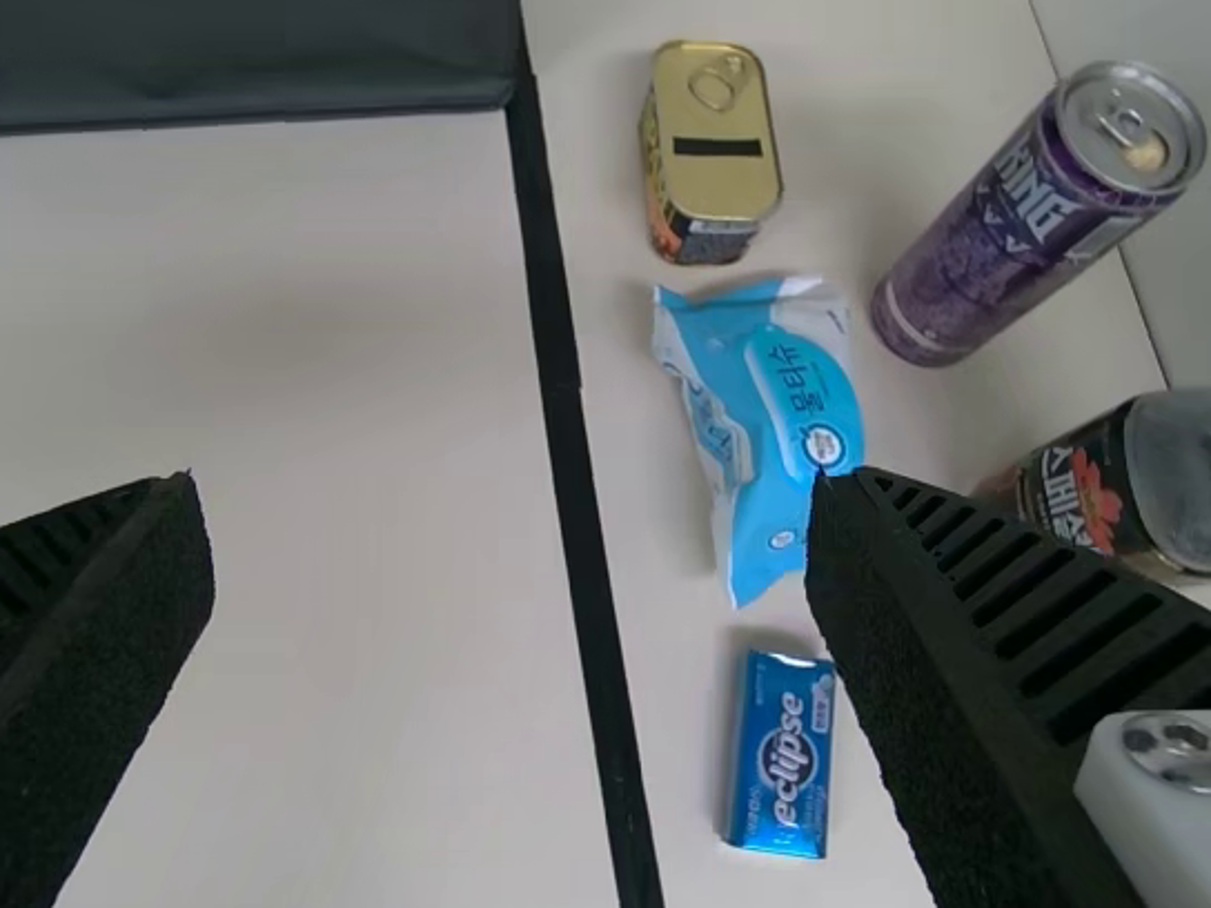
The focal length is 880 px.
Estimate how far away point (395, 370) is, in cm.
40.5
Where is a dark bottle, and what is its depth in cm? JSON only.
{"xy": [1127, 486], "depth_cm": 30.2}
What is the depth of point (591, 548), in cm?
38.8
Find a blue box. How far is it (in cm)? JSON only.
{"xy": [782, 753], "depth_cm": 35.2}
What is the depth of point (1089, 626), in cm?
7.8
